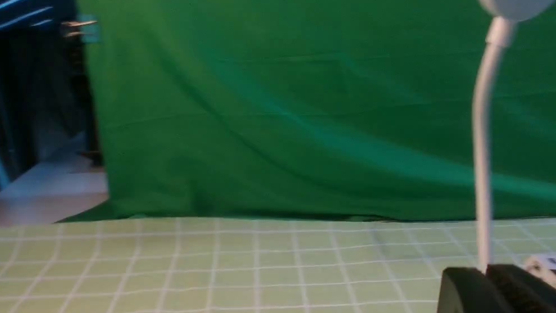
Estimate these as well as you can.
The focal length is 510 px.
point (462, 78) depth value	61.4 cm
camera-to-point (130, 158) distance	66.5 cm
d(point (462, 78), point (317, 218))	25.3 cm
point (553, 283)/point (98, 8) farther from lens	Point (98, 8)
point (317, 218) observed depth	67.5 cm
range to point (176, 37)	61.1 cm
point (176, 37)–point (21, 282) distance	32.7 cm
